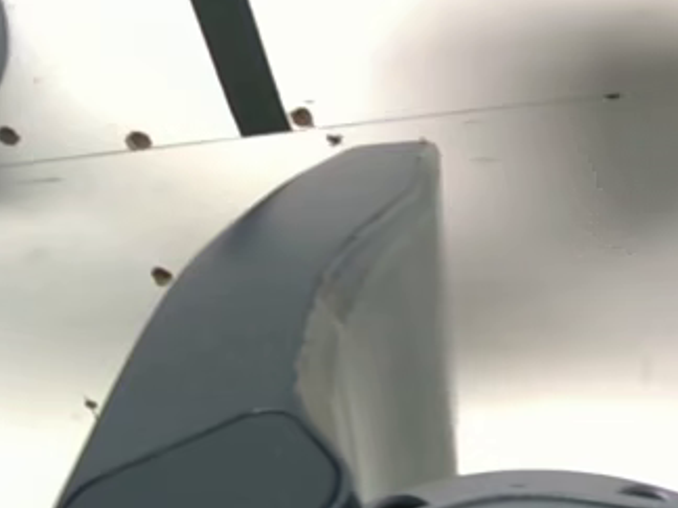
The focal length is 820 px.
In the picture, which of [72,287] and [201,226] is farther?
[72,287]

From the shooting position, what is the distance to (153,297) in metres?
0.368

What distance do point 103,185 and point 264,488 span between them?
281mm

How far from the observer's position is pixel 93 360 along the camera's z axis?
1.310ft

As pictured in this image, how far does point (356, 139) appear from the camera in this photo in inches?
11.84

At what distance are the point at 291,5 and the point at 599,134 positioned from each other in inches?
4.59

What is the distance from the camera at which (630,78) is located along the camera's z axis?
10.58 inches

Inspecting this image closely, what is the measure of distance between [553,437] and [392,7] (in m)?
0.226

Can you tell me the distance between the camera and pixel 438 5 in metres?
0.264

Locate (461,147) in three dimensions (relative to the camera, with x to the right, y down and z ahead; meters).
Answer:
(0.045, -0.039, 0.297)

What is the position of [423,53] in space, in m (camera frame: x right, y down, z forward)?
(0.029, -0.069, 0.276)

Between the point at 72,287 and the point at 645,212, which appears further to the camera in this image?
the point at 72,287

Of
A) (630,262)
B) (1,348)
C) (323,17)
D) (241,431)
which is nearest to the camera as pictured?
(241,431)

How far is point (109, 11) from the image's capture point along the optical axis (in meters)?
0.285

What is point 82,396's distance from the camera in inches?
16.44

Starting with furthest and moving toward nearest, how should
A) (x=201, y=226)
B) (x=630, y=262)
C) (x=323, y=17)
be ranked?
1. (x=201, y=226)
2. (x=630, y=262)
3. (x=323, y=17)

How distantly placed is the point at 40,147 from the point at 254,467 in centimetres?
28.1

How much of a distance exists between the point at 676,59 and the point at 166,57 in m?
0.176

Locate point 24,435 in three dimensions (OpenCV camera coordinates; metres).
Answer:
(-0.162, 0.094, 0.446)

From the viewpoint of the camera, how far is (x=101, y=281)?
36.6 centimetres

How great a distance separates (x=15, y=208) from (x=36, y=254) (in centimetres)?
2.4

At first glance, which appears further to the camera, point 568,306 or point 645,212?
point 568,306

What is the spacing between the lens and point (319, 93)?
0.291 meters
